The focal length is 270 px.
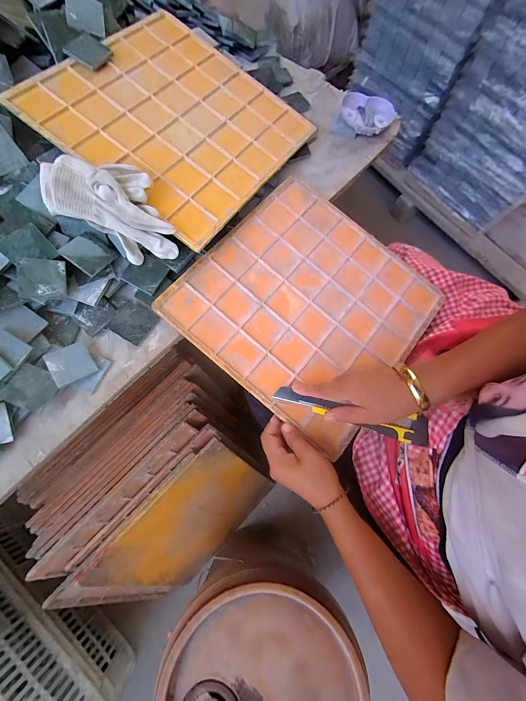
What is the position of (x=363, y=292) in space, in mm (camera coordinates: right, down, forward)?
(155, -90, 412)

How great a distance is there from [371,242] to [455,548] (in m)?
0.406

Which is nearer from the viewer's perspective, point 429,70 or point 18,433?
point 18,433

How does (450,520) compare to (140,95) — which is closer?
(450,520)

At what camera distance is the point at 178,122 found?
0.388m

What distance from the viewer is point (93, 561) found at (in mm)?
449

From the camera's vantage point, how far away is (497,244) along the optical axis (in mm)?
862

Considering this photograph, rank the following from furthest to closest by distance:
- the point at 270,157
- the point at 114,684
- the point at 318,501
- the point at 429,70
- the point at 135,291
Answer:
the point at 429,70, the point at 114,684, the point at 270,157, the point at 135,291, the point at 318,501

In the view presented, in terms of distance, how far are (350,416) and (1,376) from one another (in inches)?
16.27

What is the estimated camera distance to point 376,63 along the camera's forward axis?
0.856 metres

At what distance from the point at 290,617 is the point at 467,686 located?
0.276m

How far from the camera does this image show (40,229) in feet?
1.094

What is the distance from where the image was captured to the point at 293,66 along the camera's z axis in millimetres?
562

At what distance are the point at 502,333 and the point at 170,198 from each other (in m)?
0.440

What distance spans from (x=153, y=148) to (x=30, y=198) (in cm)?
17.2

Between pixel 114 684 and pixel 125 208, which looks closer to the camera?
pixel 125 208

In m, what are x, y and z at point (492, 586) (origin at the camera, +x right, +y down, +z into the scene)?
(0.192, 0.198, 0.224)

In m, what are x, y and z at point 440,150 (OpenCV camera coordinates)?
(0.539, -0.606, 0.809)

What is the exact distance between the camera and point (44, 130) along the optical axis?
13.42 inches

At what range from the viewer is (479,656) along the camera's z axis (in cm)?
21.0

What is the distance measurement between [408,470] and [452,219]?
3.065 ft

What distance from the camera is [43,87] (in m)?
0.353

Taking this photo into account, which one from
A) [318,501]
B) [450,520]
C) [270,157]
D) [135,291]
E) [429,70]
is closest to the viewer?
[450,520]
